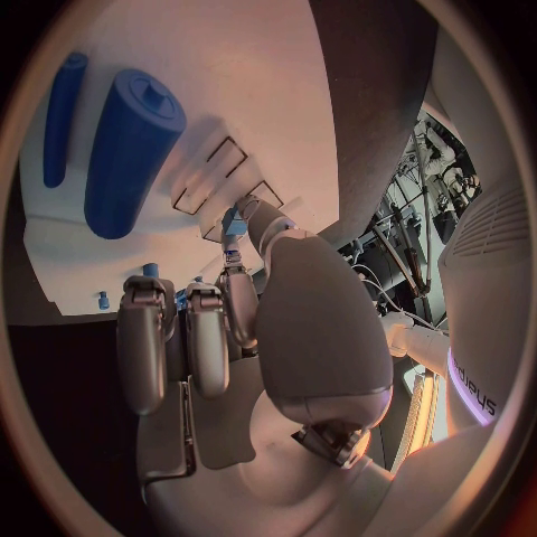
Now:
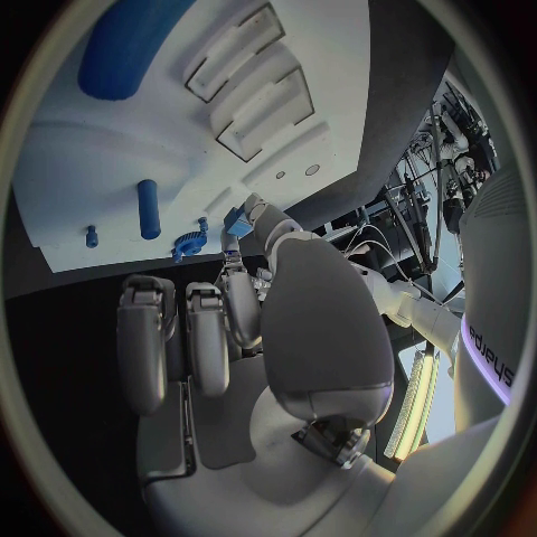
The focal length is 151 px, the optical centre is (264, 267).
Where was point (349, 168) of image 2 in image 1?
[331, 219]
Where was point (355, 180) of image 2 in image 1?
[339, 225]
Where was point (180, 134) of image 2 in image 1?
[174, 228]
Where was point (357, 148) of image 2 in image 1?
[335, 204]
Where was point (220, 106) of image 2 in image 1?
[204, 209]
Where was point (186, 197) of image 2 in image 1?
[183, 265]
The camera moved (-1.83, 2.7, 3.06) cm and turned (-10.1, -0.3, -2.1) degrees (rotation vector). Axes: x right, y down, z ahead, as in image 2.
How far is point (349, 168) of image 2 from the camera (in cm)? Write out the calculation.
Match in image 1: (331, 219)
Lens distortion: too large to triangulate
Estimated depth: about 22.3 cm
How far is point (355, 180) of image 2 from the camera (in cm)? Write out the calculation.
Match in image 1: (339, 225)
Lens distortion: too large to triangulate
Estimated depth: about 28.1 cm
